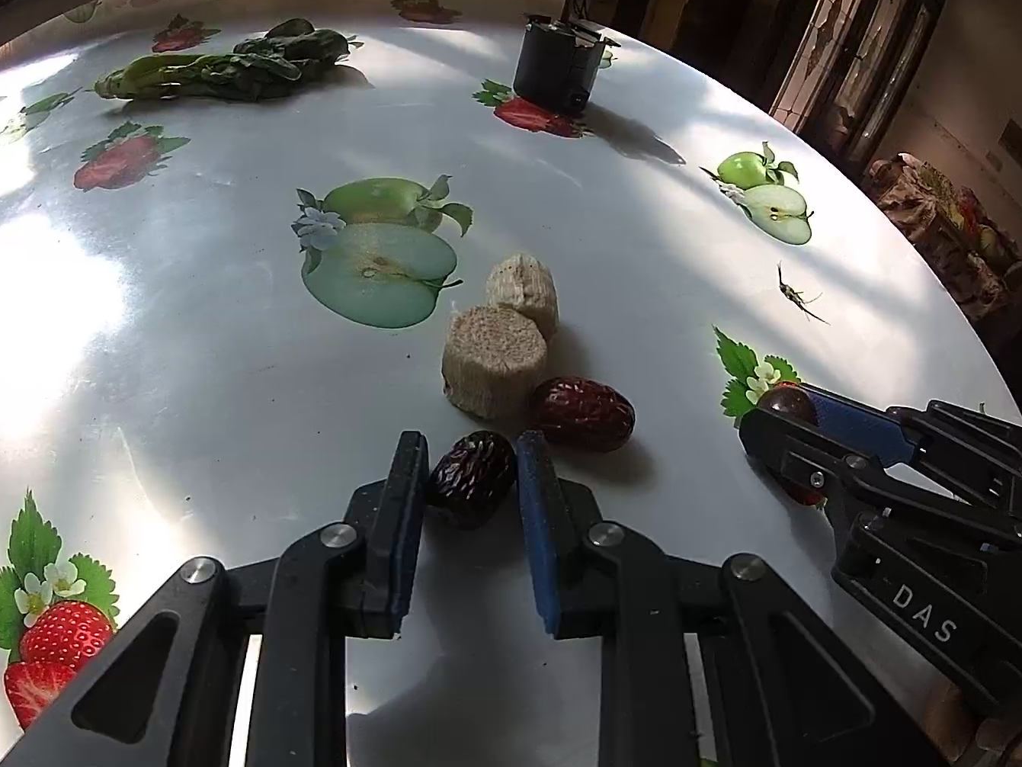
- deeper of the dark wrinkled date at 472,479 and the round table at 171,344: The round table.
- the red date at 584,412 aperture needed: 20 mm.
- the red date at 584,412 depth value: 128 mm.
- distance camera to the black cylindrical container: 282 mm.
